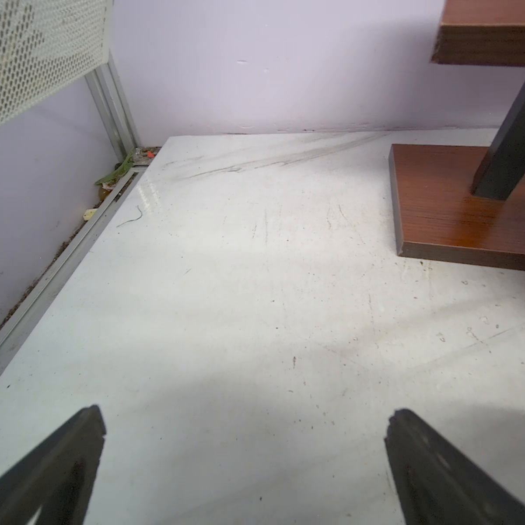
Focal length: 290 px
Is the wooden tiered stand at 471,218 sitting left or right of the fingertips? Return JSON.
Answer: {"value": "right"}
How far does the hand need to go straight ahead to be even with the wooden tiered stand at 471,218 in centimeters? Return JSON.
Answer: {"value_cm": 16.8}
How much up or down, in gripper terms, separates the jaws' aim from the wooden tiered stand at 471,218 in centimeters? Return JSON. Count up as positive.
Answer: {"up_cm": 0.6}
